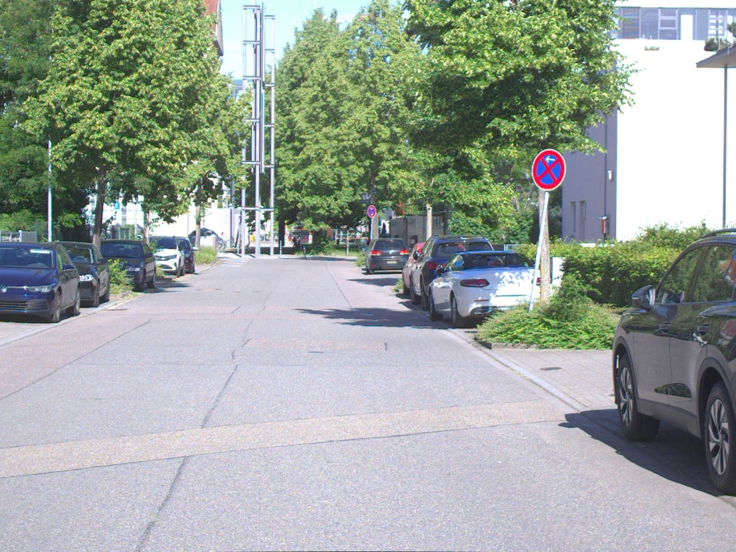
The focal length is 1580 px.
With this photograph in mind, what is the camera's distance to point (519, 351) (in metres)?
22.6

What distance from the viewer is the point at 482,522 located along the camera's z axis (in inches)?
348

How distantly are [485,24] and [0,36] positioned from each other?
38.1 meters

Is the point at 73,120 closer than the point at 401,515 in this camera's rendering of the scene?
No

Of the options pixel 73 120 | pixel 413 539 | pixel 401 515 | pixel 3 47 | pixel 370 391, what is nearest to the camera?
pixel 413 539

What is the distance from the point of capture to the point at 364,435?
12.6m

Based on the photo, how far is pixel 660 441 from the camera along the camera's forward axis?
1230 cm

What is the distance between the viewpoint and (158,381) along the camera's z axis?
57.0 ft

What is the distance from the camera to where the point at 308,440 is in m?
12.2

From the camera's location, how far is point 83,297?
99.3 feet

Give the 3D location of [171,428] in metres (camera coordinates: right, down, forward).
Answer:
(-1.63, 1.26, 13.05)

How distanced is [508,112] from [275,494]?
1506 cm

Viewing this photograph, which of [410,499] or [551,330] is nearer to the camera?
[410,499]

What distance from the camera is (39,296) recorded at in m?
28.2

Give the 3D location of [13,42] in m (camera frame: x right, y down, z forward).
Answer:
(-12.95, -8.48, 57.37)

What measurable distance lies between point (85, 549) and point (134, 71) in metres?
31.9

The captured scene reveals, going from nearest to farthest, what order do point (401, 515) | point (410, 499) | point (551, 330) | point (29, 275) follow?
1. point (401, 515)
2. point (410, 499)
3. point (551, 330)
4. point (29, 275)

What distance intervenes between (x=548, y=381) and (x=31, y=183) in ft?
126

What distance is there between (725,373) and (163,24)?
1197 inches

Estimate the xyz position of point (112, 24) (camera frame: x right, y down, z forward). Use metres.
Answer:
(-6.59, -6.45, 40.55)

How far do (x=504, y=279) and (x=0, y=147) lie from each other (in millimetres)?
30344

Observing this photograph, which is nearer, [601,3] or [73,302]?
[601,3]

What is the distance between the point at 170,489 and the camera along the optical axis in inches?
389
